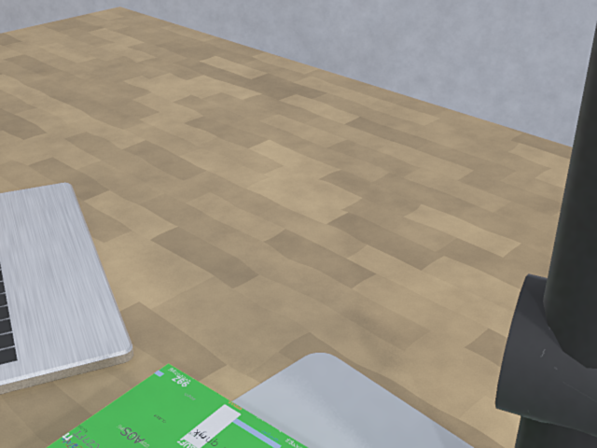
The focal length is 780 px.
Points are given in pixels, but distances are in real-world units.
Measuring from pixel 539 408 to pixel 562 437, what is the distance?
0.024 metres

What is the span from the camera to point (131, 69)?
46.36 inches

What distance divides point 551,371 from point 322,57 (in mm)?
2663

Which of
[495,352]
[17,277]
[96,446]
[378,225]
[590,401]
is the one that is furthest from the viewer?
[378,225]

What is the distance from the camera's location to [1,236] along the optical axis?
73.1 centimetres

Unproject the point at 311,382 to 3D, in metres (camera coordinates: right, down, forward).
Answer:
(0.009, 0.117, 0.576)

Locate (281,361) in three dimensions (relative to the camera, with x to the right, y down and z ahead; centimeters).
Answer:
(-1.3, 10.6, 59.7)

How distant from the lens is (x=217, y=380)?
22.78 inches

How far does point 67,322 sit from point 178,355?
95mm

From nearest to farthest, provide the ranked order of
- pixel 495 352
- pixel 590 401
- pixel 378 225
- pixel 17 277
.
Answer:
1. pixel 590 401
2. pixel 495 352
3. pixel 17 277
4. pixel 378 225

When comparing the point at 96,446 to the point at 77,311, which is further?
the point at 77,311

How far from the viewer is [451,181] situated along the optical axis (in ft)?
2.830

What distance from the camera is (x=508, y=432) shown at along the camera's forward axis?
0.535 m

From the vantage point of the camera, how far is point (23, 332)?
607 mm

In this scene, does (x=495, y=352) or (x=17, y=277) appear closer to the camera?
(x=495, y=352)

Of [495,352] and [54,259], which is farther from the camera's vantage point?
[54,259]

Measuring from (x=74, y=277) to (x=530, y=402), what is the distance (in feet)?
1.428

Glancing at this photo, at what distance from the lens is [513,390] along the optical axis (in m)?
0.360

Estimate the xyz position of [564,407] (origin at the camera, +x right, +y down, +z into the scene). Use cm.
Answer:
(12.1, 8.3, 35.3)

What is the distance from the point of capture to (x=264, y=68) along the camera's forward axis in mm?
1186

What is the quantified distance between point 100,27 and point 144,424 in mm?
1052

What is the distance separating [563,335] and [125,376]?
1.142 feet

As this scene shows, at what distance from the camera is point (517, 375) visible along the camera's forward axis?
1.171 ft
